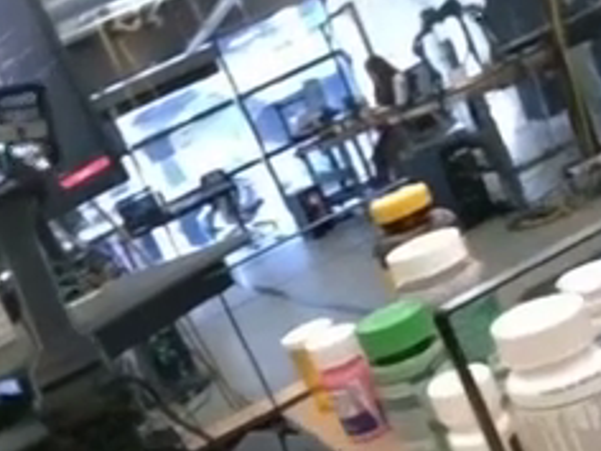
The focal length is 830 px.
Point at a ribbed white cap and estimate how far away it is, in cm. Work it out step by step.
Pixel: (541, 332)
Opposite edges: (498, 345), (587, 316)
Size in pixels = sqrt((587 - 498)^2 + (345 - 316)^2) = 94 px
Actual size ≈ 4.2 cm
Depth = focal length * actual size / size in pixels = 830 * 4.2 / 94 = 37.1 cm
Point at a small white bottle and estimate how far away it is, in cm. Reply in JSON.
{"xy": [564, 393], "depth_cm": 37.7}
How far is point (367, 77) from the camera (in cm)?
505.3
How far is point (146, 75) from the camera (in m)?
5.181
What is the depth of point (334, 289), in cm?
448.2
